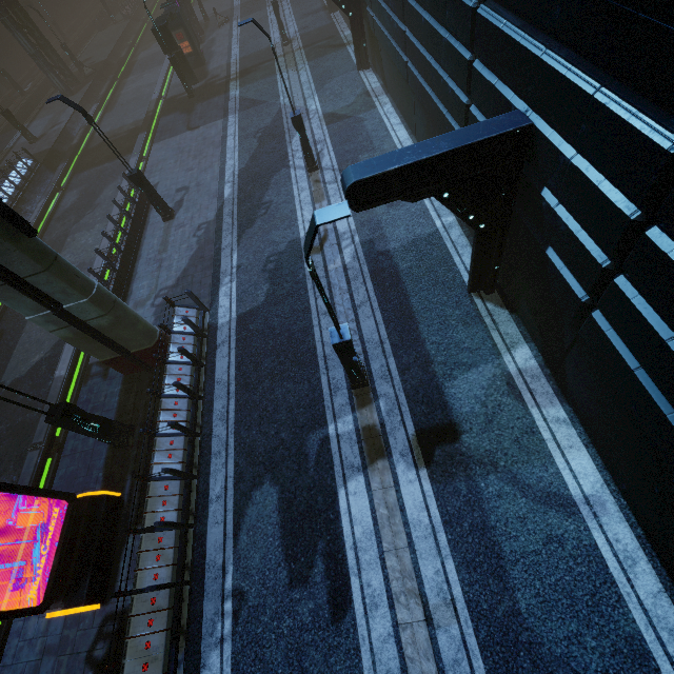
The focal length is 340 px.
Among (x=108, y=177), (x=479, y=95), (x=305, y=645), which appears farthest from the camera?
(x=108, y=177)

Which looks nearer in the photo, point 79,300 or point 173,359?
point 79,300

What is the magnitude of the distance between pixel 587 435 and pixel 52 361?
784 inches

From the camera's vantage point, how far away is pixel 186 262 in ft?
48.0

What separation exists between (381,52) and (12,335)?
2341 centimetres

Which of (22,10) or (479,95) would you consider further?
(22,10)

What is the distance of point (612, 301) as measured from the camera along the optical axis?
5.39m

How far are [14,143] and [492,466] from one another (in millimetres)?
43376

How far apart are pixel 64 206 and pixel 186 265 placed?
15893 millimetres

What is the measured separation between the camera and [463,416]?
8.53m

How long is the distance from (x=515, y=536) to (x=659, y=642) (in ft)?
8.11

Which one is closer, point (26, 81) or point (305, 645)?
point (305, 645)

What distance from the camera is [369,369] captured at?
9891 millimetres

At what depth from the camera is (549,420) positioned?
8008 millimetres

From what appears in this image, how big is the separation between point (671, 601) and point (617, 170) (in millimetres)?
7475

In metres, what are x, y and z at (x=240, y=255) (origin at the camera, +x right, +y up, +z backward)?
(-4.00, 3.39, -14.00)

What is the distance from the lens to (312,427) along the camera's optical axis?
9367 mm

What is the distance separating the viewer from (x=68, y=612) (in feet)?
24.9

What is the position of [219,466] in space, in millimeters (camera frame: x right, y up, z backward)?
(-3288, -3613, -9438)

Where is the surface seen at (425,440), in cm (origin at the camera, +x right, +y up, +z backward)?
(223, -260, -845)

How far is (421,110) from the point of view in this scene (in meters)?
13.1

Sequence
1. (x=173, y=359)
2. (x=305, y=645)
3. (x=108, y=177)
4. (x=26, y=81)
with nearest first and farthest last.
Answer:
(x=305, y=645) < (x=173, y=359) < (x=108, y=177) < (x=26, y=81)

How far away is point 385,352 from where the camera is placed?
10016mm
